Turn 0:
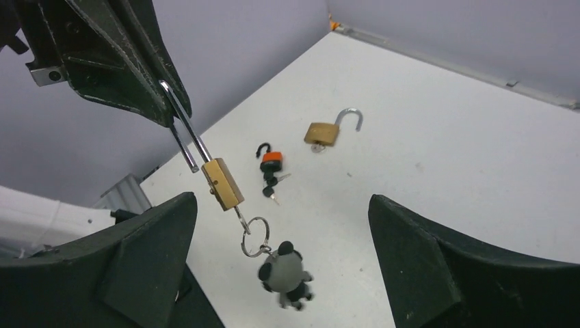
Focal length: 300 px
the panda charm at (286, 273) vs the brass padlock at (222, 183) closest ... The brass padlock
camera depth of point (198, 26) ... 68.9 cm
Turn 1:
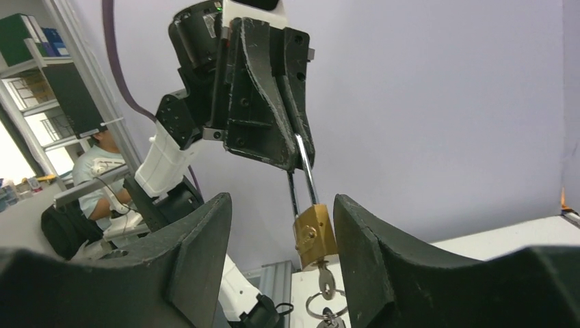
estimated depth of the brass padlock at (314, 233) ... 14.2 cm
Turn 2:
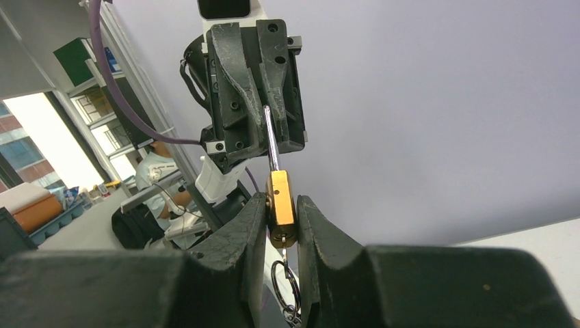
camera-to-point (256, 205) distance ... 12.0 cm
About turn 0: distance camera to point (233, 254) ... 55.8 cm
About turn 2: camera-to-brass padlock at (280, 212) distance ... 12.5 cm
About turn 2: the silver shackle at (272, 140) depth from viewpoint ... 14.7 cm
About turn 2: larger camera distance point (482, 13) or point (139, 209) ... Point (139, 209)
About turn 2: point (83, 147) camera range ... 265.8 cm
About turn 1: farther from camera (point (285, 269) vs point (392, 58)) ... Point (285, 269)
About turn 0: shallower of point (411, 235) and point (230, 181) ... Point (411, 235)
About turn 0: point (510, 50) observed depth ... 58.2 cm
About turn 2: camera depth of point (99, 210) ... 239.7 cm
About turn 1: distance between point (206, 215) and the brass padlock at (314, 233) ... 5.6 cm
